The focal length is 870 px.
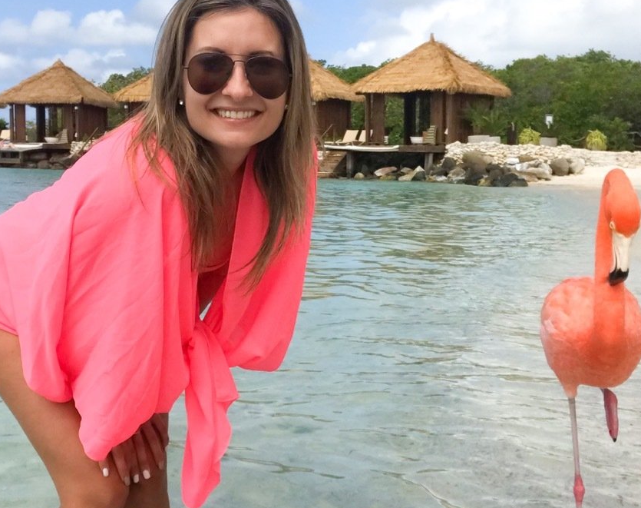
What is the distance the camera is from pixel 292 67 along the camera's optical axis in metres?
2.18

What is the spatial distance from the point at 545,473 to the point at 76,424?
1894mm

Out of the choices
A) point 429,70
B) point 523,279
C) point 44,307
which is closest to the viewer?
point 44,307

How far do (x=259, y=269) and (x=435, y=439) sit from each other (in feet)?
5.57

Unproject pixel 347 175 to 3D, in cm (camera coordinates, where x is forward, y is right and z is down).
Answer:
(3217, 99, -288)

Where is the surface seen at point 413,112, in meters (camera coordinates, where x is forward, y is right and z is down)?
(33.92, 3.61, -5.48)

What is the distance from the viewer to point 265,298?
2396mm

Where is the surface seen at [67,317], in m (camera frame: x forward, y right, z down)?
(1.99, -0.57, 0.14)

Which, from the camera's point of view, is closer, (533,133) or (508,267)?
(508,267)

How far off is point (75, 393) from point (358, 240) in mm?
9811

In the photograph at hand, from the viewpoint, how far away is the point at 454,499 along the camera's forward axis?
302cm

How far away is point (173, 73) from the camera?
2.13 metres

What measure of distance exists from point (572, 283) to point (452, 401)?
67.6 inches

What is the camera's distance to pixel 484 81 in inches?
1256

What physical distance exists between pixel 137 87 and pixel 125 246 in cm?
3336

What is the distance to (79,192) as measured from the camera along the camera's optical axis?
193cm

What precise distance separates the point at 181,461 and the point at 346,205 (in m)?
15.3

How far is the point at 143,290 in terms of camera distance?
6.48 feet

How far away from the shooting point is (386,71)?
31925 millimetres

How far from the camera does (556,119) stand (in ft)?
118

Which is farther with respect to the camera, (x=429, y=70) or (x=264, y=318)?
(x=429, y=70)

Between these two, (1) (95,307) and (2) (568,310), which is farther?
(2) (568,310)

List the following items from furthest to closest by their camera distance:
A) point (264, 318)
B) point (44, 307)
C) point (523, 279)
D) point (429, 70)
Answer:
point (429, 70) → point (523, 279) → point (264, 318) → point (44, 307)
